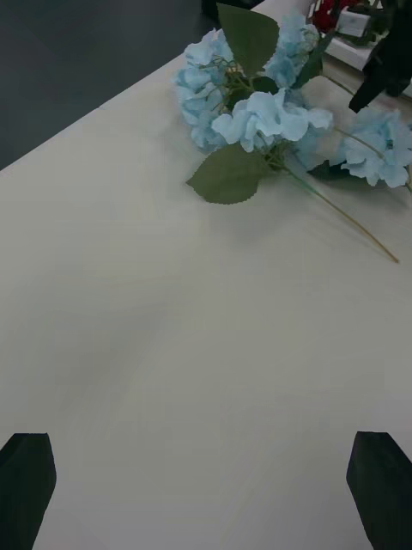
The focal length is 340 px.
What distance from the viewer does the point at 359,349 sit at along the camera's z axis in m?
0.370

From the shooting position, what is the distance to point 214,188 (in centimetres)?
43.7

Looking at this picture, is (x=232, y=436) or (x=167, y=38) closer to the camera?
(x=232, y=436)

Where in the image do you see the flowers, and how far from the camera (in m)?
(257,120), 0.381 m

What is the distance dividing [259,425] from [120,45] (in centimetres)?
222.9

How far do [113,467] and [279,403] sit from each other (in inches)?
6.51

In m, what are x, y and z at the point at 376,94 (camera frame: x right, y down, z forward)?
(0.247, -0.260, 0.477)

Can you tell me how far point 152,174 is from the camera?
0.460 m

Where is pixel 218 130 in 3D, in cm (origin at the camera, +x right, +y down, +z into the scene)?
(1.7, -17.6, 40.7)

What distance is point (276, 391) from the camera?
0.340 m

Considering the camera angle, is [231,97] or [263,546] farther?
[231,97]

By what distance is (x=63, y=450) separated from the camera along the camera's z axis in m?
0.297

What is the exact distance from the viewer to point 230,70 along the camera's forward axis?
0.471 metres

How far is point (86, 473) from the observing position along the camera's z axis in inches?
11.44

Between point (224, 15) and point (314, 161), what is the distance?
22.7cm

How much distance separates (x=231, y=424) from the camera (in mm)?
321

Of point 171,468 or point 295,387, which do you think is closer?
point 171,468

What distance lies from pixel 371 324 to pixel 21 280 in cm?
39.8
